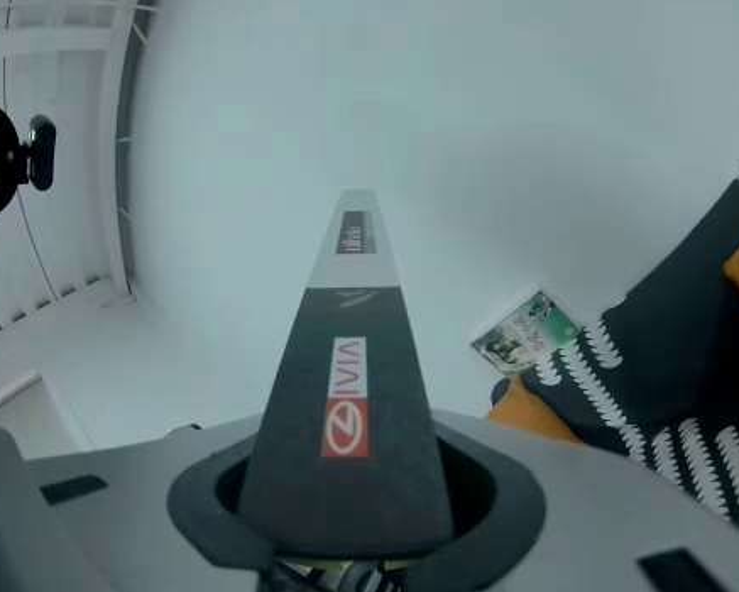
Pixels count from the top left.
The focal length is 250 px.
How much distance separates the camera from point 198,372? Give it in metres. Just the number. 1.782
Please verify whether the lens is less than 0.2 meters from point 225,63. No
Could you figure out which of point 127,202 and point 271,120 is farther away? point 127,202
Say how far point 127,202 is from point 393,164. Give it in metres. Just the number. 1.975
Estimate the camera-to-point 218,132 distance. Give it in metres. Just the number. 0.714
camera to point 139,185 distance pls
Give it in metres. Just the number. 1.144
